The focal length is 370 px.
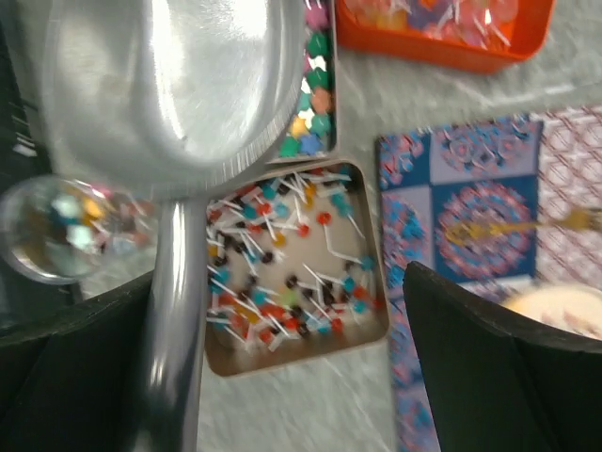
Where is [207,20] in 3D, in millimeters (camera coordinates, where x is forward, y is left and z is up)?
(120, 33, 67)

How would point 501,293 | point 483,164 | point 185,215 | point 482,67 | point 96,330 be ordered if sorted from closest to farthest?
point 96,330 < point 185,215 < point 482,67 < point 483,164 < point 501,293

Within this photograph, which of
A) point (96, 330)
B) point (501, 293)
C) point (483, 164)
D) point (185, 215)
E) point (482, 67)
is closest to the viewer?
point (96, 330)

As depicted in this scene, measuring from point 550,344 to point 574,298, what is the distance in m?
0.441

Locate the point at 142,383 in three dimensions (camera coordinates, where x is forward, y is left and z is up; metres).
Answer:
(0.098, 0.044, -0.043)

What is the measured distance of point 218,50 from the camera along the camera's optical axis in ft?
0.393

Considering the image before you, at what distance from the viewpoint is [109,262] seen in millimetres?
379

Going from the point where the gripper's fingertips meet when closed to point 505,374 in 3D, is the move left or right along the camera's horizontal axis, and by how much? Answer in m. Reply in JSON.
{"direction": "right", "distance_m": 0.045}

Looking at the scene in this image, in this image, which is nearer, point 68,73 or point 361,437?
point 68,73

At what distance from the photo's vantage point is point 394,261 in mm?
397

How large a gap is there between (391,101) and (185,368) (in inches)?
13.41

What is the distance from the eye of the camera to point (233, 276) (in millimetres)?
389

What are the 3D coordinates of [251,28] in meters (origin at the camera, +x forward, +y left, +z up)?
(0.120, 0.019, 0.064)

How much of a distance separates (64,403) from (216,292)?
1.030 ft

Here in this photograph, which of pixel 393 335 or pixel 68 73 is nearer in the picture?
pixel 68 73

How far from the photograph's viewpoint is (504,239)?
40.8 centimetres

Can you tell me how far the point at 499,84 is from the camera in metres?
0.378

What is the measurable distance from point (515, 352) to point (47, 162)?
42.6cm

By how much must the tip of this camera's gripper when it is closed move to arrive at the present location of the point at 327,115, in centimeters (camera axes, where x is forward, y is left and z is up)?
(20.6, -2.4, 12.3)

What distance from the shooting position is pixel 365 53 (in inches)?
14.30

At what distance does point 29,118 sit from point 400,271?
40.2 centimetres

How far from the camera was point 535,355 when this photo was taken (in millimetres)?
64

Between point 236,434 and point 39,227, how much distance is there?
0.309 m

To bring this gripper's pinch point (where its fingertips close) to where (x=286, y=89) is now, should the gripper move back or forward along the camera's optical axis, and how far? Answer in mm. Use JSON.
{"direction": "back", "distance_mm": 30}

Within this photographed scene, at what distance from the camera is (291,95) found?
11.9cm

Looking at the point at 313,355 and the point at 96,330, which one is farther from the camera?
the point at 313,355

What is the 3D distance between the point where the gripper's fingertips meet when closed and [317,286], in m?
0.254
